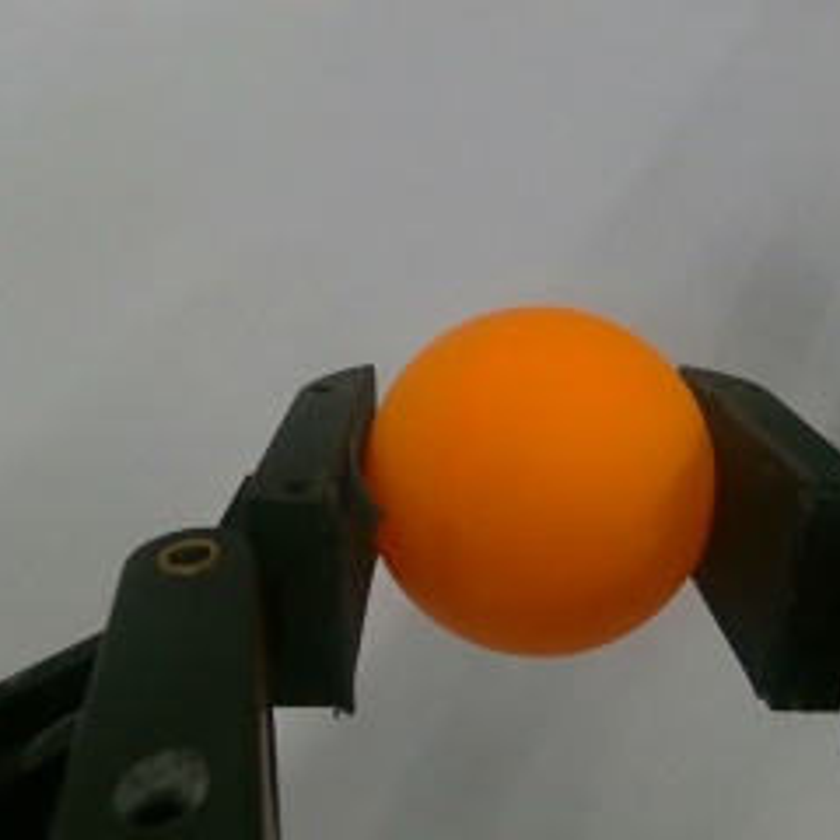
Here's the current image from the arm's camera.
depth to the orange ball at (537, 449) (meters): 0.08
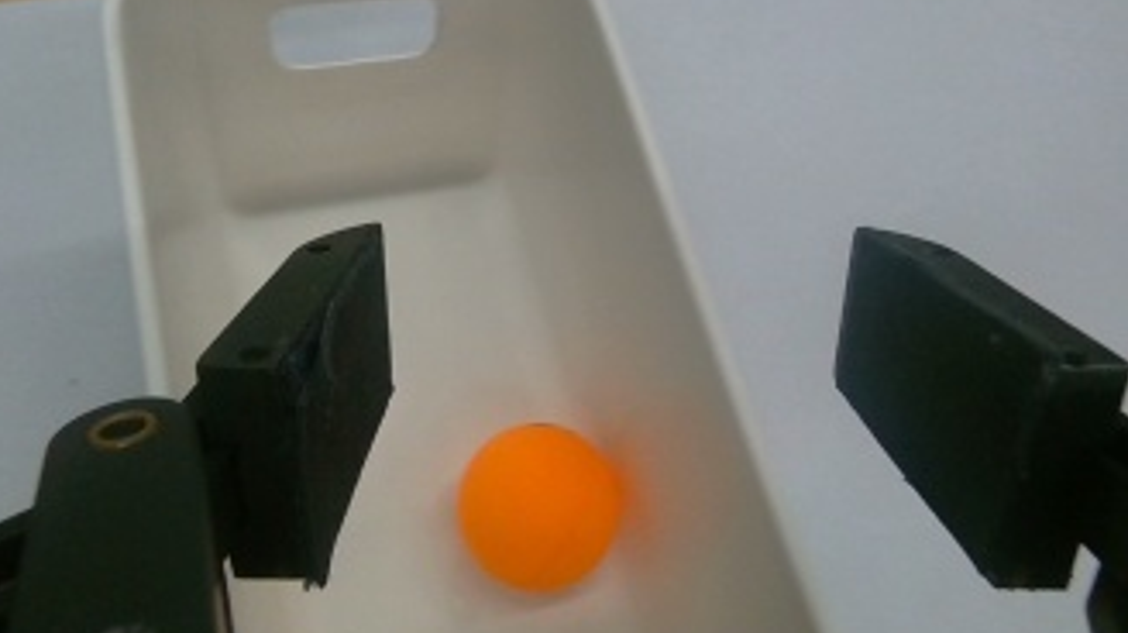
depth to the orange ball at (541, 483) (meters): 0.20
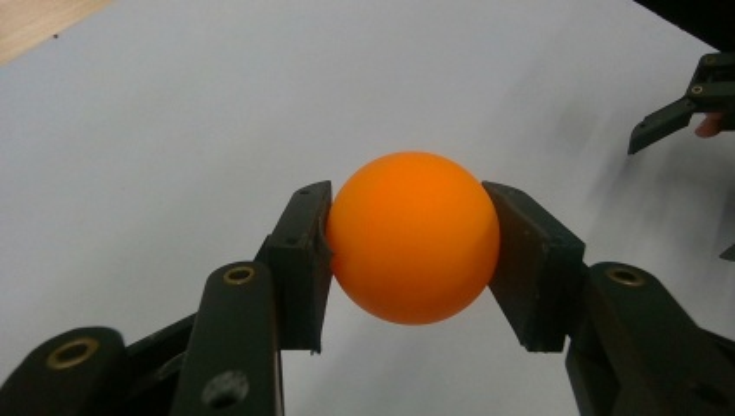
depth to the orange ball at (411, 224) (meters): 0.08
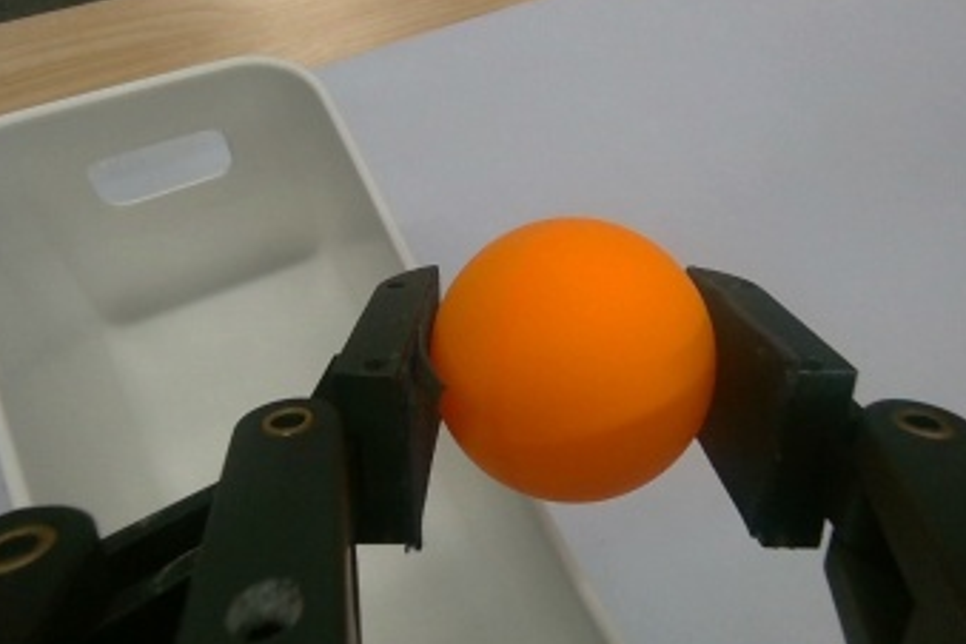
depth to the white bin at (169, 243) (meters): 0.22
